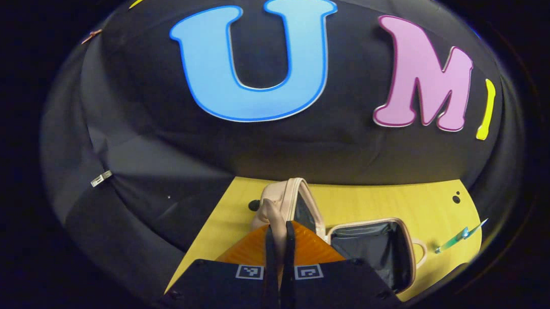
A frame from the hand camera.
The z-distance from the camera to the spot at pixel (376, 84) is 25.3 cm.
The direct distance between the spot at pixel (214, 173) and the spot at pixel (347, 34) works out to 63.9 cm.
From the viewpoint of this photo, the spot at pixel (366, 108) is 29.6 cm away.
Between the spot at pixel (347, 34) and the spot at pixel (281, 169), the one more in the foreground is the spot at pixel (347, 34).
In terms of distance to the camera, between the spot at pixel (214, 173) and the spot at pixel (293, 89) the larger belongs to the spot at pixel (214, 173).
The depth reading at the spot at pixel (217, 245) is 38.0 cm.
